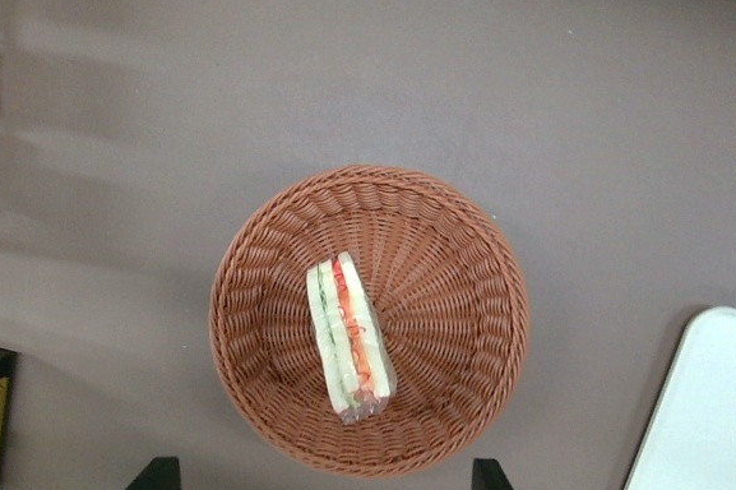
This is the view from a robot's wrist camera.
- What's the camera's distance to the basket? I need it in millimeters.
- 470 millimeters
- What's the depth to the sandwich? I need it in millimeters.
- 416 millimeters
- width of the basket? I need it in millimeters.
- 292 millimeters
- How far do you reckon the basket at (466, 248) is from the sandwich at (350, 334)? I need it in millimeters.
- 144 millimeters
